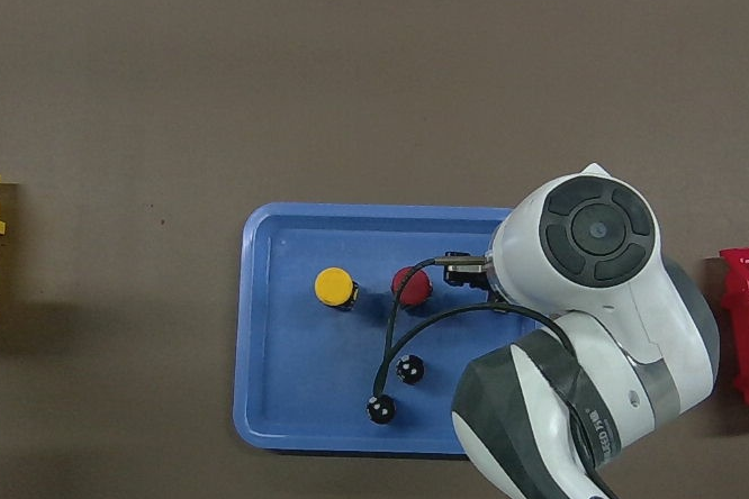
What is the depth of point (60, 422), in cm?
83.6
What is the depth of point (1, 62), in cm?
88.6
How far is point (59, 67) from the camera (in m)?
0.883
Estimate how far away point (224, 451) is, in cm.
83.9
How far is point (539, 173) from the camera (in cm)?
87.5
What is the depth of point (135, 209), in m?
0.872
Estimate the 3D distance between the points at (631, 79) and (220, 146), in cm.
47.7
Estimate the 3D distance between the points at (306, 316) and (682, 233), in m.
0.432
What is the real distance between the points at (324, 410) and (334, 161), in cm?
28.1
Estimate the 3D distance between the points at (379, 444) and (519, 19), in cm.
50.8
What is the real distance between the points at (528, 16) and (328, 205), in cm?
32.0
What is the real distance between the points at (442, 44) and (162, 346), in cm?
46.7
